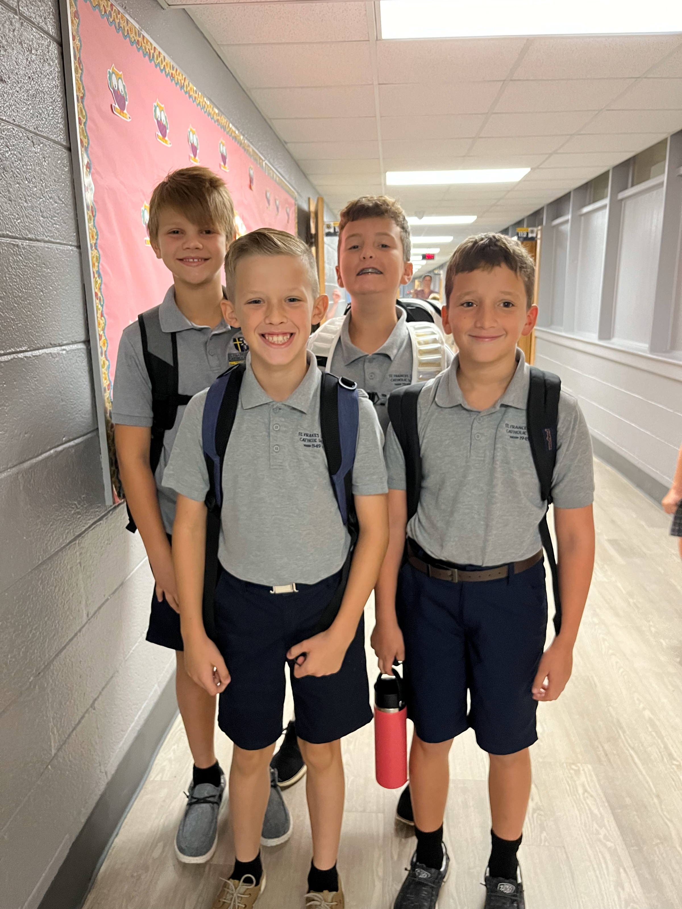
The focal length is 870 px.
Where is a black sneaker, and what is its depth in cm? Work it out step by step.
Location: (288, 759)
Edge pixels: (286, 788), (291, 720)
Size in pixels = √((291 - 286)² + (788 - 720)²) = 68 px
Physical size ≈ 15.9 cm
Distance from the camera = focal length × physical size / size in pixels = 870 × 15.9 / 68 = 203.4 cm
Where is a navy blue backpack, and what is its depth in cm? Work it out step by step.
Location: (336, 462)
Edge pixels: (213, 636), (322, 375)
Size in pixels = √((322 - 213)² + (636 - 375)²) = 283 px
Physical size ≈ 48.4 cm
Distance from the camera = focal length × physical size / size in pixels = 870 × 48.4 / 283 = 148.8 cm
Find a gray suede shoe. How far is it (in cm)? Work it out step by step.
Location: (200, 823)
Edge pixels: (189, 863), (221, 773)
Size in pixels = √((221 - 189)² + (863 - 773)²) = 96 px
Physical size ≈ 19.9 cm
Distance from the camera = focal length × physical size / size in pixels = 870 × 19.9 / 96 = 180.3 cm
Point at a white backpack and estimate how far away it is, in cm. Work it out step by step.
Location: (420, 346)
Edge pixels: (309, 339), (445, 354)
Size in pixels = √((445 - 309)² + (354 - 339)²) = 137 px
Physical size ≈ 28.7 cm
Distance from the camera = focal length × physical size / size in pixels = 870 × 28.7 / 137 = 182.3 cm
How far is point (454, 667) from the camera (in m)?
1.566
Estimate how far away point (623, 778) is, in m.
1.999
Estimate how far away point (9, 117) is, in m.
1.464
